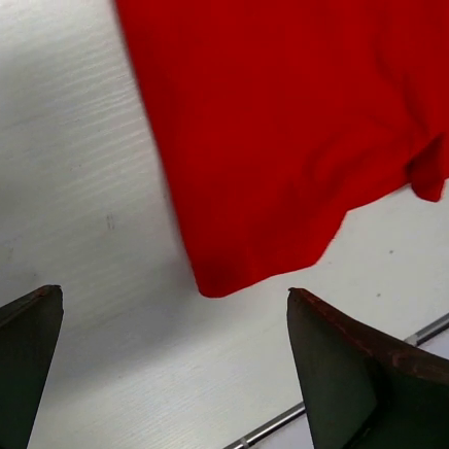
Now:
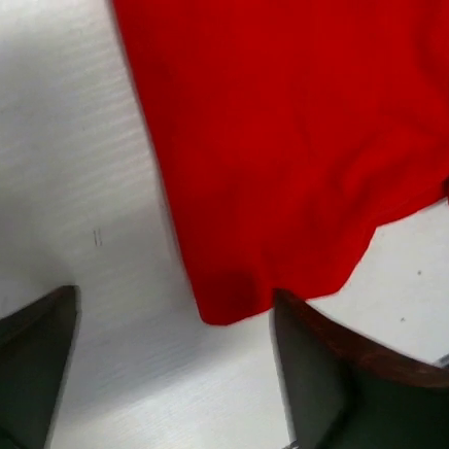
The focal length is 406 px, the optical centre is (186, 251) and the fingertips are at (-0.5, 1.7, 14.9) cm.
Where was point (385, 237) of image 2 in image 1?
[357, 221]
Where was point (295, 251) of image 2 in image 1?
[277, 232]
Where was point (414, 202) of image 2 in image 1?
[379, 188]
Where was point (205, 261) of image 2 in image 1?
[202, 241]
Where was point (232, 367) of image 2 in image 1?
[228, 334]
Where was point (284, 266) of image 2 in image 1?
[269, 244]
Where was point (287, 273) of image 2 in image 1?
[271, 251]
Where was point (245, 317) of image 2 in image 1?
[237, 290]
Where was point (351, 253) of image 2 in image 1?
[325, 233]
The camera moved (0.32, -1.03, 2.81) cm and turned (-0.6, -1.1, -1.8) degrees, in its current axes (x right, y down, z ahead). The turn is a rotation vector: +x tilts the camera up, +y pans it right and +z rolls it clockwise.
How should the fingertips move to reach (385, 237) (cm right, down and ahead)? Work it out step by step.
Match in image 1: (357, 221)
Lens distortion: small
Corrected for the turn = (357, 221) rotated by (0.6, 1.1, 1.8) degrees = (367, 222)
Parallax in x = 367 - 385 = -18 px
Pixels from centre = 367 - 186 = 181 px
Depth = (focal length * move right - pixels from centre * move ahead) / parallax = (406 * 0.32 - 181 * 2.81) / (-18) = (129.92 - 508.61) / (-18) = -378.69 / (-18) = 21.0 cm
Right of the camera = (x - centre x) * depth / focal length = (385 - 186) * 21.0 / 406 = 10.3 cm
Down from the camera = (y - centre y) * depth / focal length = (237 - 251) * 21.0 / 406 = -0.7 cm
From the fingertips = (right, down, depth) - fingertips = (10.3, -0.7, 21.0) - (-0.5, 1.7, 14.9) = (10.8, -2.4, 6.1) cm
If I closed now, would that point be between the fingertips? no
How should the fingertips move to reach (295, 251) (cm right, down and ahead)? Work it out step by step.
Match in image 1: (277, 232)
Lens distortion: small
Corrected for the turn = (277, 232) rotated by (0.6, 1.1, 1.8) degrees = (286, 231)
Parallax in y = 231 - 251 = -20 px
Pixels from centre = 231 - 251 = -20 px
Depth = (focal length * move down - pixels from centre * move ahead) / parallax = (406 * (-1.03) - (-20) * 2.81) / (-20) = (-418.18 - (-56.2)) / (-20) = -361.98 / (-20) = 18.1 cm
Right of the camera = (x - centre x) * depth / focal length = (295 - 186) * 18.1 / 406 = 4.9 cm
Down from the camera = (y - centre y) * depth / focal length = (251 - 251) * 18.1 / 406 = 0.0 cm
From the fingertips = (right, down, depth) - fingertips = (4.9, 0.0, 18.1) - (-0.5, 1.7, 14.9) = (5.4, -1.7, 3.2) cm
If I closed now, would that point be between the fingertips? no
